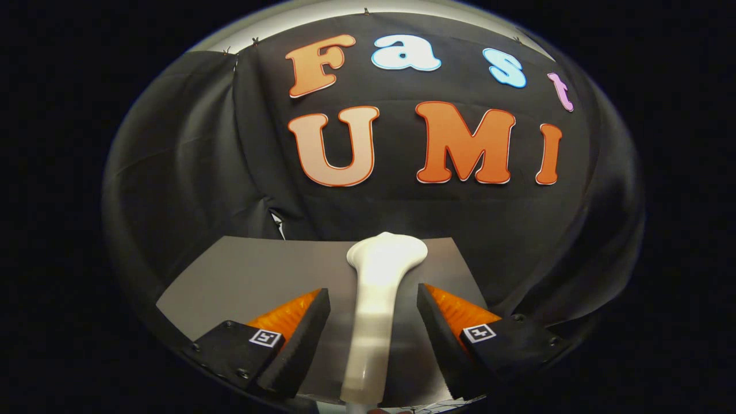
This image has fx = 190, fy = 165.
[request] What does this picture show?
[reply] A fisheye view shows a two-fingered gripper on either side of a cream-white handled object over a grey surface, with colourful letters on a black backdrop behind.
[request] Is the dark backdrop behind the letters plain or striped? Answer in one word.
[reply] Plain
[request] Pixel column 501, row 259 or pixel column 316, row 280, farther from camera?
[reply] pixel column 501, row 259
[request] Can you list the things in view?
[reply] There are colourful cut-out letters, a black backdrop, a grey surface, a cream-white object with a wide head, and two gripper fingers with orange parts and square markers.
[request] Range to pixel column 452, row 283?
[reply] 23 cm
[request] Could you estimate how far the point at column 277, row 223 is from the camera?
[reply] 98 cm
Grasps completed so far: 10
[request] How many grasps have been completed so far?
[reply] 10 grasps
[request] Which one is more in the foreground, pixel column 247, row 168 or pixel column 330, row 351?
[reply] pixel column 330, row 351
